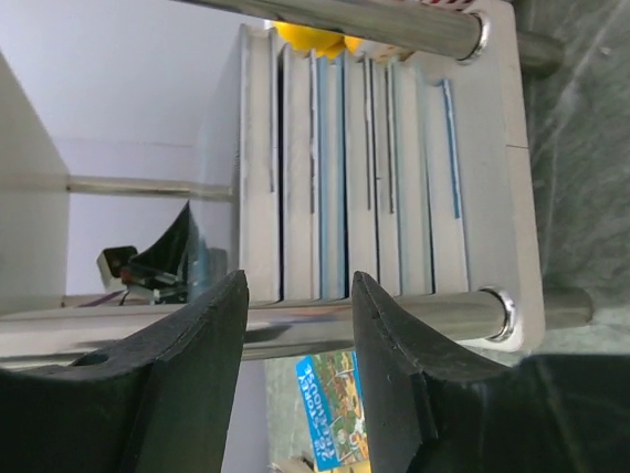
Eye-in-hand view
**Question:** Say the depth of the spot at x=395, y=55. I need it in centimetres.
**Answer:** 24.8cm.

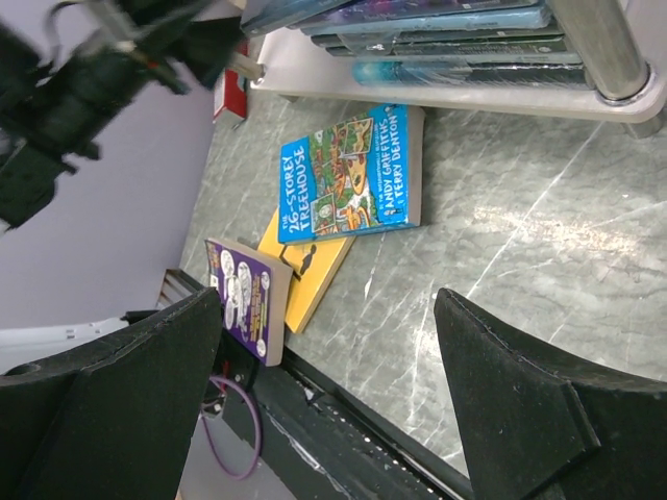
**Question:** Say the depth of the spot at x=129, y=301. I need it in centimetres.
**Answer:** 81.6cm.

